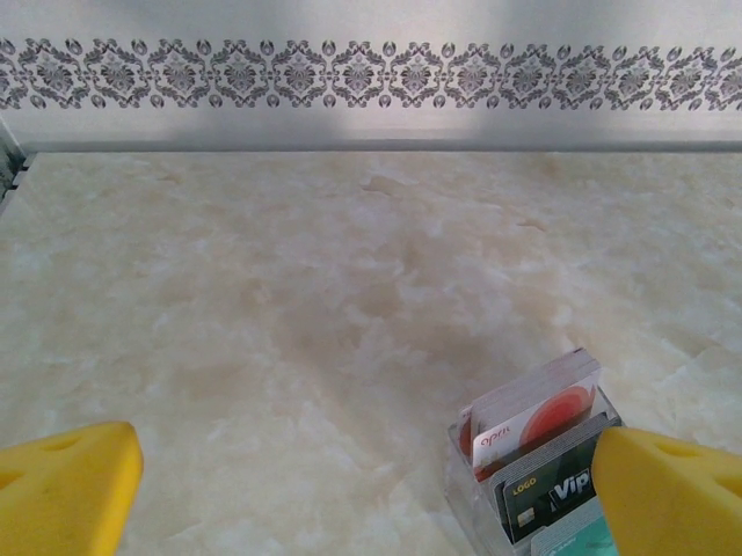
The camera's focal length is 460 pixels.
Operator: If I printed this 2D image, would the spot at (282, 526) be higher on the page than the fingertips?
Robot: no
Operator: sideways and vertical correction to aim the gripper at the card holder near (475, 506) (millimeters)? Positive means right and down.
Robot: [+63, +158]
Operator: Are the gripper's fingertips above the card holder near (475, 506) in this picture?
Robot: yes
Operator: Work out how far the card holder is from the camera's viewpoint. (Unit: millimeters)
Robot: 260
